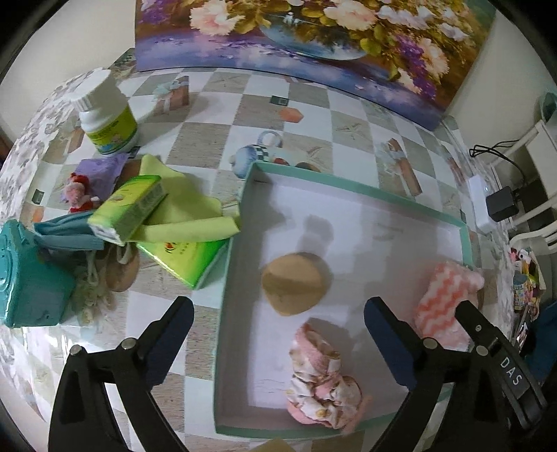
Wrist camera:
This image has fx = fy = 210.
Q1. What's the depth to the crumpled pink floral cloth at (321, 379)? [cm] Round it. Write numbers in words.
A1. Fourteen centimetres.

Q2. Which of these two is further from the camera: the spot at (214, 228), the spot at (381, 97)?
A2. The spot at (381, 97).

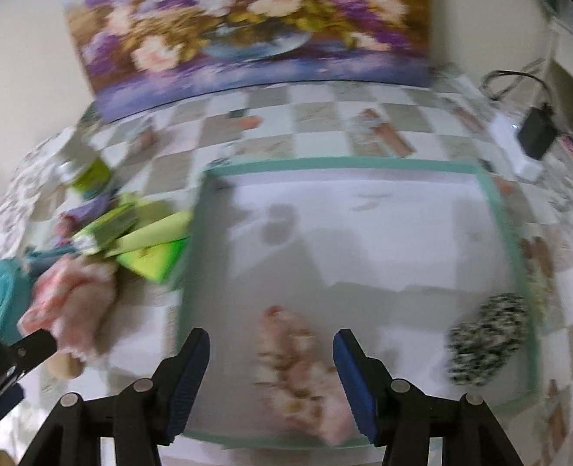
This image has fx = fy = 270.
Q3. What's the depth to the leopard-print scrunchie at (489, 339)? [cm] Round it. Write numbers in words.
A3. Fourteen centimetres.

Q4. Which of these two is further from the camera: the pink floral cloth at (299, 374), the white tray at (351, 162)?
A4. The white tray.

